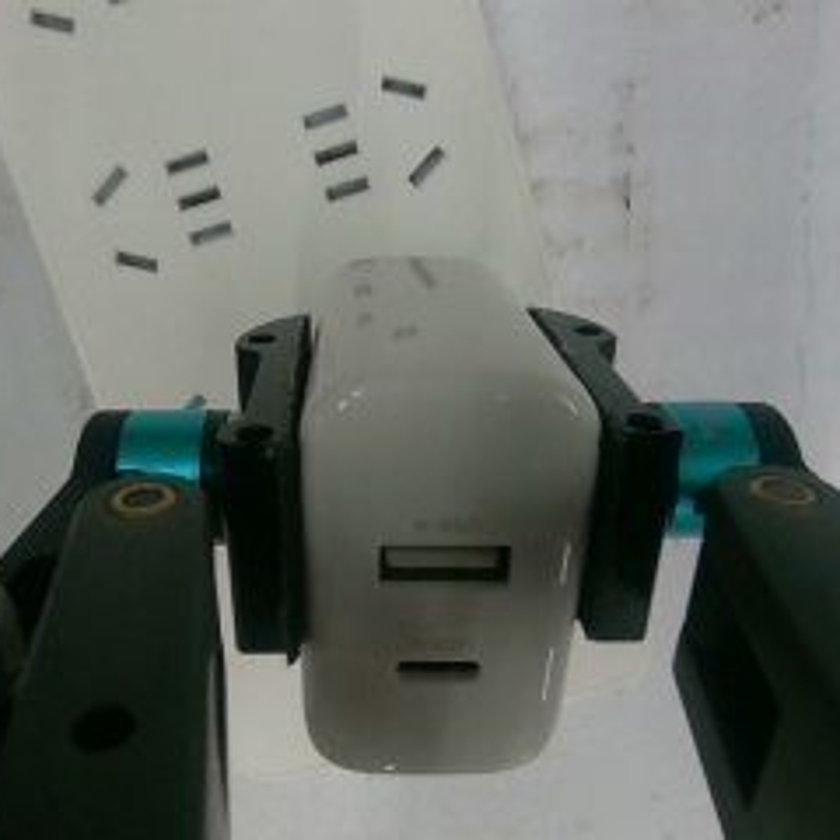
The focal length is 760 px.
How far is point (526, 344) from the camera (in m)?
0.087
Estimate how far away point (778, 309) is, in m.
0.164
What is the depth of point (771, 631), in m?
0.063
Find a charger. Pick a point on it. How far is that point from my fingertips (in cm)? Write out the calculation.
Where the fingertips would meet: pixel (416, 463), depth ≈ 11.2 cm
Charger: pixel (446, 526), depth ≈ 8.4 cm
Ahead = object depth − fingertip depth = 8.4 − 11.2 = -2.8 cm
Right of the fingertips ≈ 0.1 cm
Down from the fingertips ≈ 0.5 cm
Total distance = √(ahead² + right² + down²) = √((-2.8)² + 0.1² + 0.5²) = 2.8 cm
